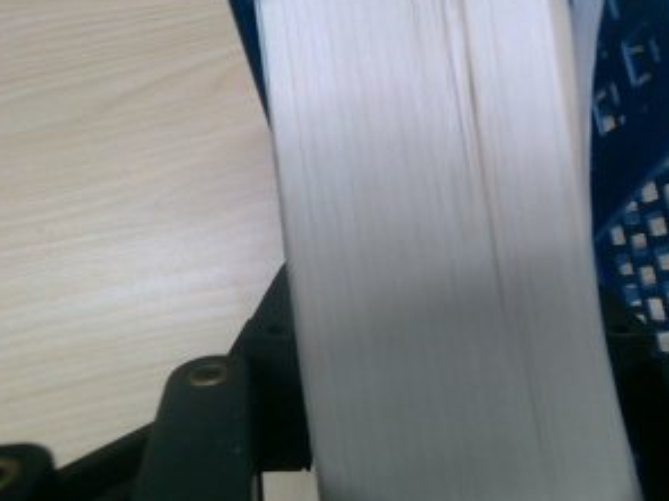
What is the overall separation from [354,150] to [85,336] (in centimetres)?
27.4

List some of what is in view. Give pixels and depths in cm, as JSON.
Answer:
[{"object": "white page block", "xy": [434, 259], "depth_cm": 6.7}]

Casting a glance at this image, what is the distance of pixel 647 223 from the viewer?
0.237m

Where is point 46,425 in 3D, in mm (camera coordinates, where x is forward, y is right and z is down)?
(289, -160, 98)

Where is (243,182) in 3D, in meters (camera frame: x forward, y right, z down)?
(0.302, -0.053, -0.041)

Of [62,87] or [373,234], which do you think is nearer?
[373,234]

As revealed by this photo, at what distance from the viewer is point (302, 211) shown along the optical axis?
6.9cm

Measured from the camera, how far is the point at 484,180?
0.221 feet

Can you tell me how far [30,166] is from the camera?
0.993ft

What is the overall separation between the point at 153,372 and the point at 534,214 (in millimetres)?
270

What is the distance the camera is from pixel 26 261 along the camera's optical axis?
11.70 inches

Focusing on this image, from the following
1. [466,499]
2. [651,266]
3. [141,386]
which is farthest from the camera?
[141,386]

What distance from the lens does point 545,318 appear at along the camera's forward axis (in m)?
0.065

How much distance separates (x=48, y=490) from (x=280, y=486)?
242mm

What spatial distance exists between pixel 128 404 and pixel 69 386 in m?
0.034

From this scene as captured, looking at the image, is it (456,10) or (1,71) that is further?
(1,71)

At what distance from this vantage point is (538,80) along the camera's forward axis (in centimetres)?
6.8

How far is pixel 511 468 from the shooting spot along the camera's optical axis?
0.208 feet
